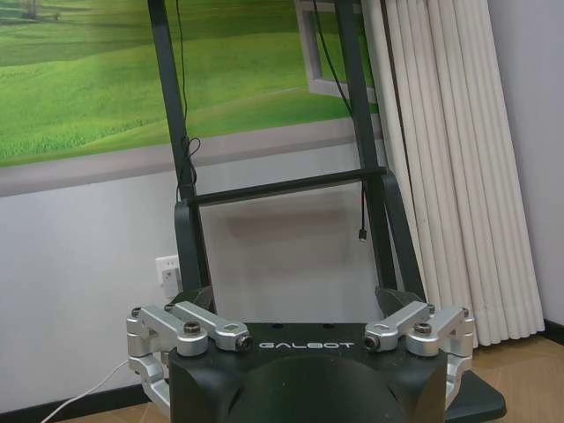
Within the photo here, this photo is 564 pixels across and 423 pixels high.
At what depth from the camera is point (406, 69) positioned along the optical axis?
992 millimetres

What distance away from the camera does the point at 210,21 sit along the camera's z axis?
1.062 metres

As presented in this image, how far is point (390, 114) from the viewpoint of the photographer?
39.61 inches

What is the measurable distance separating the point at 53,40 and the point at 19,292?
0.754 meters

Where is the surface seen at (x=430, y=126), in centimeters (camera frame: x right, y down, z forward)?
(44.6, -25.6, 99.9)

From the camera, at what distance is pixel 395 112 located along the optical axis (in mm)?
1005

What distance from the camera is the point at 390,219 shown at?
0.855m

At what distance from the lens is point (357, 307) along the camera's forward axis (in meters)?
1.137

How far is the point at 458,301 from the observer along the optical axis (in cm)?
98.6

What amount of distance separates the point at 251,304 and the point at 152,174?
51.1 cm

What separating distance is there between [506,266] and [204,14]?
119.5 cm

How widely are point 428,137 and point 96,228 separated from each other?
3.360 feet

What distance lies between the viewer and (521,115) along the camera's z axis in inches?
39.77

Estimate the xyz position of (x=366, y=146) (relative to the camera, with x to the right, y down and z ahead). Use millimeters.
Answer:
(253, -192, 980)

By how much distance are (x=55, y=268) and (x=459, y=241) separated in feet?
3.969

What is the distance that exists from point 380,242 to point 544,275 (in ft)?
1.714

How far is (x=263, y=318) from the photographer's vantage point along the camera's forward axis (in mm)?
1089

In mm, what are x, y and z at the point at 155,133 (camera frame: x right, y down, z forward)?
(-372, -248, 1053)
